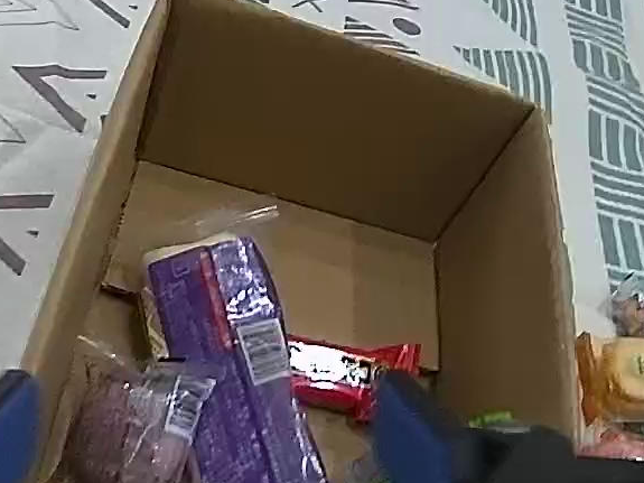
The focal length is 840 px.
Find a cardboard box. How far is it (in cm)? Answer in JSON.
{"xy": [408, 174], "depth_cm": 33.9}
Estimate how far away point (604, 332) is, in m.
0.38
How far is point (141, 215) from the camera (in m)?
0.34
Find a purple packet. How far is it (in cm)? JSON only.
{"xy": [215, 306], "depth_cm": 28.4}
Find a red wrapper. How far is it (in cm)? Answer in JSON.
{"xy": [333, 377], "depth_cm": 29.8}
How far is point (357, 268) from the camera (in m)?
0.35
